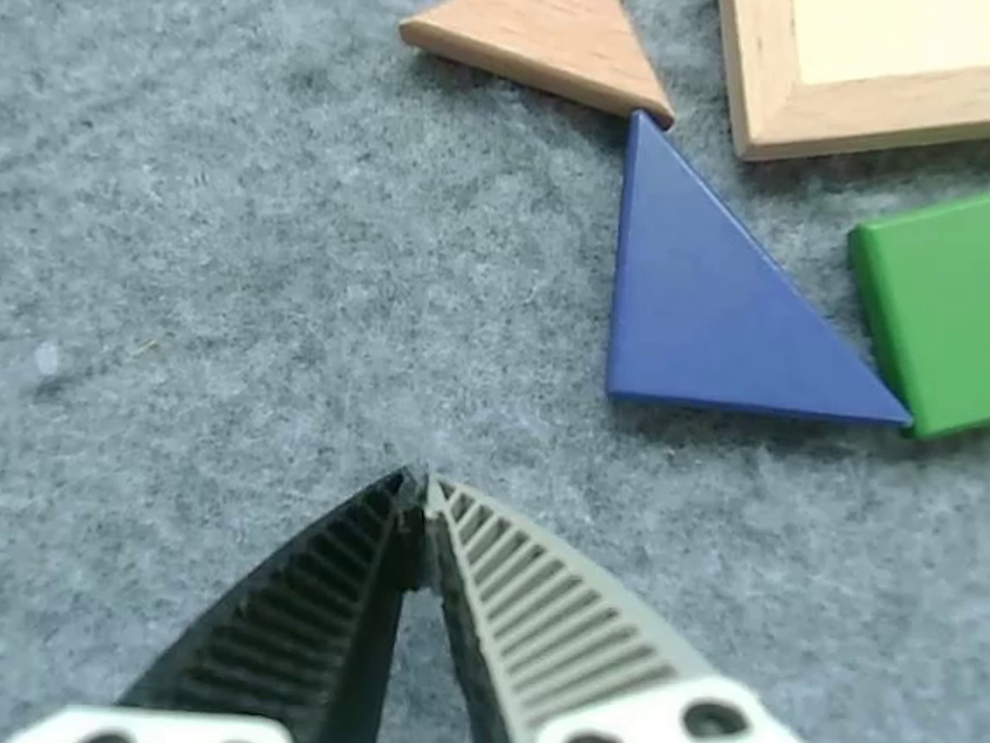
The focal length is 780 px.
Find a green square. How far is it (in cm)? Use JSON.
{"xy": [956, 308], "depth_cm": 12.0}
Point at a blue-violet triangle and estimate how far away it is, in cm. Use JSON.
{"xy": [706, 311], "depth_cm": 12.2}
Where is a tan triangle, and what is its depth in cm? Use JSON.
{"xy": [544, 33], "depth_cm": 12.7}
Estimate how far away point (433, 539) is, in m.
0.115
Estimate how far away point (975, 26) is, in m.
0.124
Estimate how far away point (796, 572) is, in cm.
12.8
